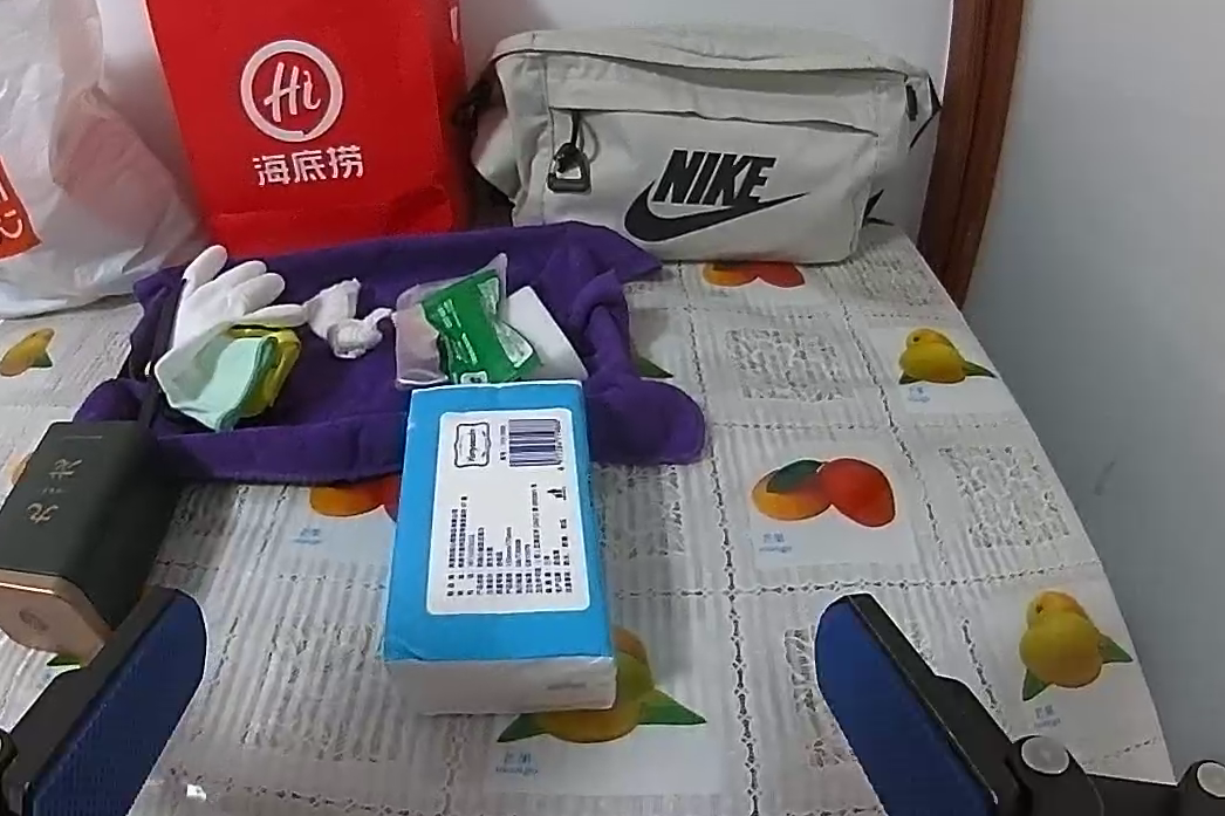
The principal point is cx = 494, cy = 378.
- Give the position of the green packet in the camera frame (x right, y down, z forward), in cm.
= (-1.9, -2.2, 42.4)
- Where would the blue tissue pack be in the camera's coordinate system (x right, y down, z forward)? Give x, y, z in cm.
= (-0.5, 7.9, 27.9)
